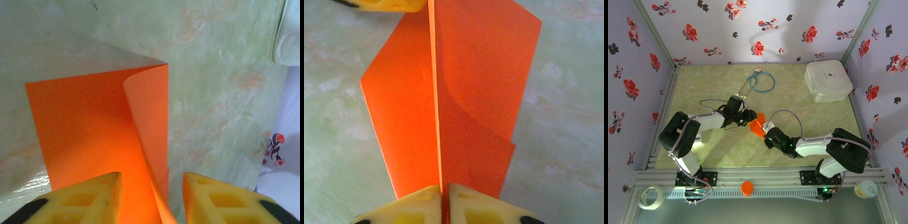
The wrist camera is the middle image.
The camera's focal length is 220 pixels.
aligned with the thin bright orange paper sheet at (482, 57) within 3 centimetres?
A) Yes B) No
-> B)
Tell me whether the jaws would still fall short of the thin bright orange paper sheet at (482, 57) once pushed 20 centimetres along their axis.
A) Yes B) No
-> B)
